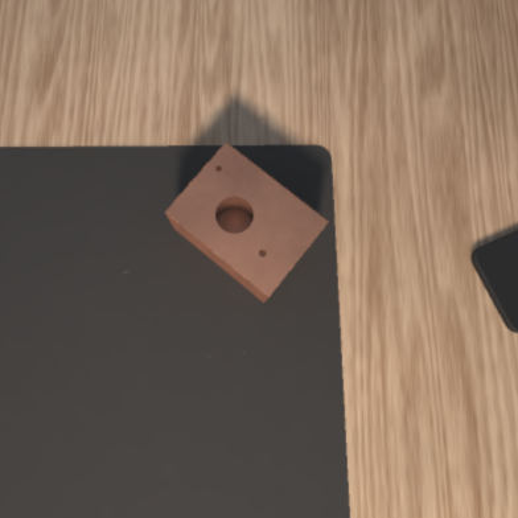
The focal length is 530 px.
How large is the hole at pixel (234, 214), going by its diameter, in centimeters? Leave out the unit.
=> 2.5
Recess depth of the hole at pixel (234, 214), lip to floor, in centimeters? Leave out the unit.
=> 3.6
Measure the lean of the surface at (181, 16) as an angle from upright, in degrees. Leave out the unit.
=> 90
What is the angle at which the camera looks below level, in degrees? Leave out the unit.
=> 82
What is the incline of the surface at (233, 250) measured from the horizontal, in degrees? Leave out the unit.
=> 0
